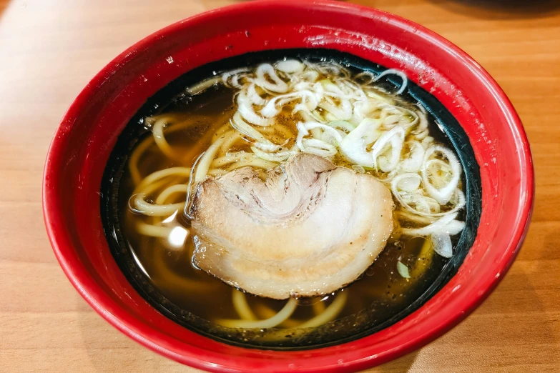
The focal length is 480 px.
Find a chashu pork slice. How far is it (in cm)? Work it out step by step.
Location: (291, 226)
Edge pixels: (195, 234), (391, 219)
Apparent size = √((391 − 195)² + (234 − 219)²) = 197 px
Actual size ≈ 7.7 cm
Depth = focal length × actual size ÷ apparent size = 480 × 7.7 ÷ 197 = 18.8 cm
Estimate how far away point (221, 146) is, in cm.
21.6
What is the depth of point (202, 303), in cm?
17.7
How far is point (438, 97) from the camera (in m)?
0.212
